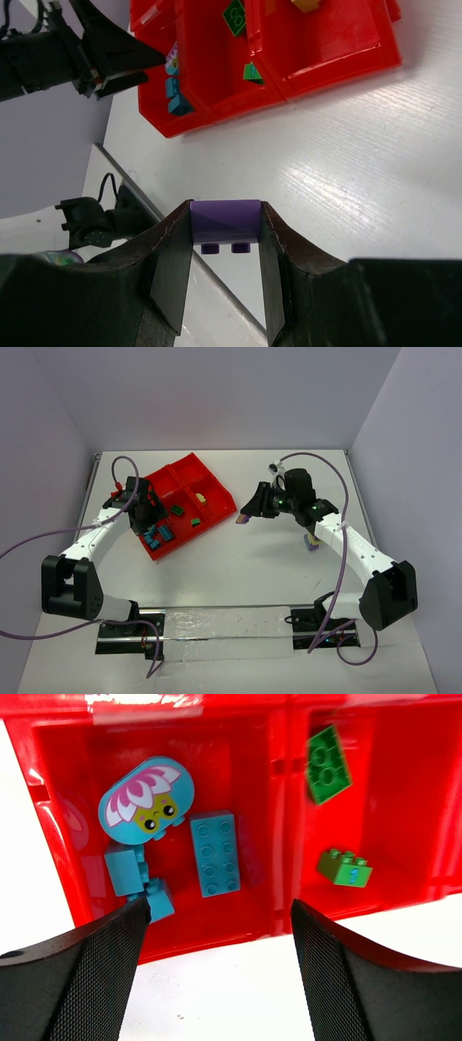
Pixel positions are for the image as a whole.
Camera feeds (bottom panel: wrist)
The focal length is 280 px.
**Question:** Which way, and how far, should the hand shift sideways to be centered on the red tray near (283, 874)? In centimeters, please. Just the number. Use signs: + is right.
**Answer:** 3.7

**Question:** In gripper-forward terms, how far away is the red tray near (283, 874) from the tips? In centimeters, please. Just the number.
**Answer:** 2.2

